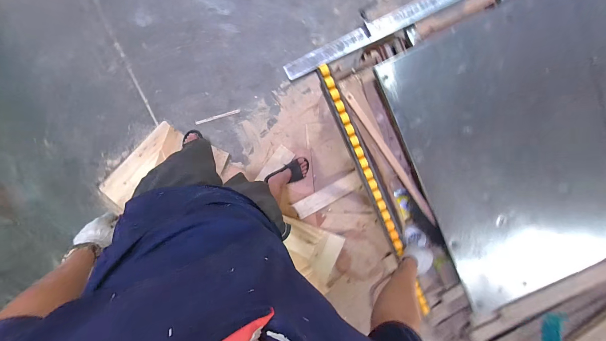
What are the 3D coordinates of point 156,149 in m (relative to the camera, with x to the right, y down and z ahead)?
(-0.751, -0.108, 1.326)

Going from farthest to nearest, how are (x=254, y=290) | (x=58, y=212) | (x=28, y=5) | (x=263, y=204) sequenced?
(x=58, y=212)
(x=28, y=5)
(x=263, y=204)
(x=254, y=290)

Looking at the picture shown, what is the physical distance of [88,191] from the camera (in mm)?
1332

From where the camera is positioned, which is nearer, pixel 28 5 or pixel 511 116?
pixel 511 116

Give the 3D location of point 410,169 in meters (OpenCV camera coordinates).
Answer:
(0.325, -0.002, 0.782)

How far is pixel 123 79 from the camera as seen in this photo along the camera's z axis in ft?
4.173

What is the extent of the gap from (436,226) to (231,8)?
1316 millimetres

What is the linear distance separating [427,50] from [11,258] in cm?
217.0

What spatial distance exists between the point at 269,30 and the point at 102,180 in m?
1.144

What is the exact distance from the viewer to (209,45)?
1.284 metres

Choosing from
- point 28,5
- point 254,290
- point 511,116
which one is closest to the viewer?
point 254,290

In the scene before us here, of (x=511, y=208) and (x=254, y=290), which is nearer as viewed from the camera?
(x=254, y=290)

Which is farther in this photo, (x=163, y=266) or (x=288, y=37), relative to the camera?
(x=288, y=37)

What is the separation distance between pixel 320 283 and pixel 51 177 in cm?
148.8

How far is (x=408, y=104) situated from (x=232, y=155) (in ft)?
3.139

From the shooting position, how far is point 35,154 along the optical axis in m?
1.284

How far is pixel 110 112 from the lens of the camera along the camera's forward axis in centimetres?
129.9

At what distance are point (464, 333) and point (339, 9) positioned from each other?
1.771 metres

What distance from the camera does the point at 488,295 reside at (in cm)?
76.9

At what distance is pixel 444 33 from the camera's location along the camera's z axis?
27.56 inches

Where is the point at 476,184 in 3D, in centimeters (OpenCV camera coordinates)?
(50.4, 3.9, 75.2)

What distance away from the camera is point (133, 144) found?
52.56 inches

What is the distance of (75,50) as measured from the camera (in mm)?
1235
